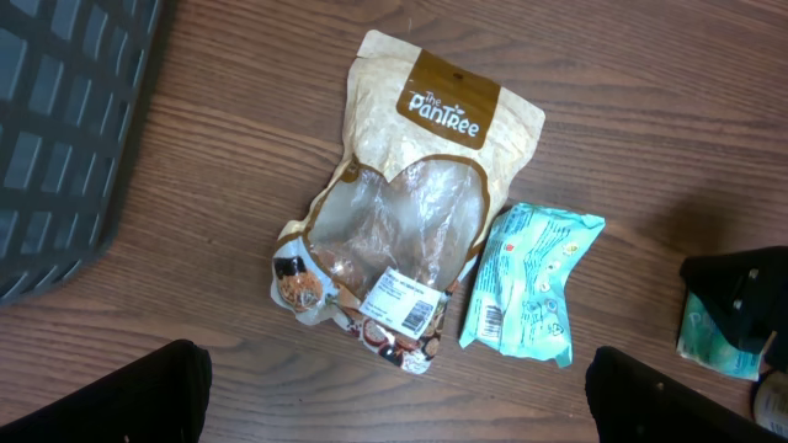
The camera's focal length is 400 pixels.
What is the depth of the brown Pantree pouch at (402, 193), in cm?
29.8
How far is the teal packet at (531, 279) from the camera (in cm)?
29.7
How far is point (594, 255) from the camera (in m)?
0.325
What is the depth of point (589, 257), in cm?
32.5
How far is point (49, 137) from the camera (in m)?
0.189
